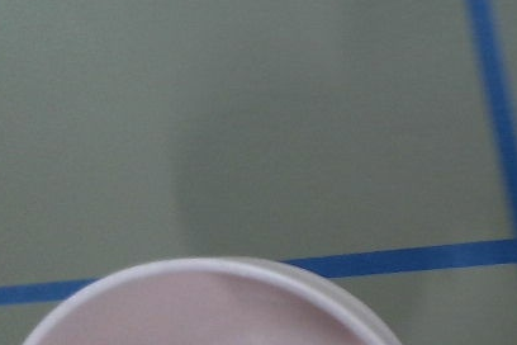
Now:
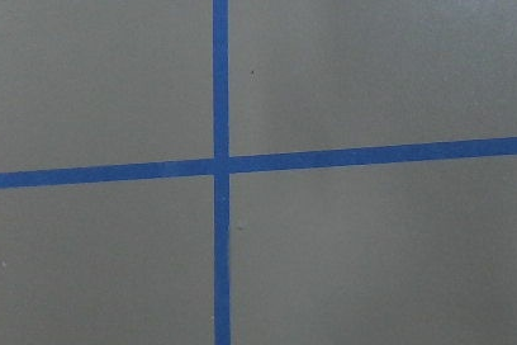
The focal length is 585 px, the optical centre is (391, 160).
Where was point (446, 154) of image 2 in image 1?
out of view
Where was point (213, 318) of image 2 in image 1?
out of view
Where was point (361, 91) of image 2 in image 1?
out of view
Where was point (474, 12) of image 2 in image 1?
out of view
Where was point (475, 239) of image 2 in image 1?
out of view
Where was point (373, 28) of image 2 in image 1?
out of view
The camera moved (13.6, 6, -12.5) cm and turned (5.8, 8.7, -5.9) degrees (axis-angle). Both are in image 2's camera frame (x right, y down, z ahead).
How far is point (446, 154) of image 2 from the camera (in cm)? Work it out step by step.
Same point in image 1: out of view, so can't triangulate
Depth by eye ~ 34.2 cm
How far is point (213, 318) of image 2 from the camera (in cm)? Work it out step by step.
Same point in image 1: out of view, so can't triangulate
Depth by eye ~ 35.2 cm
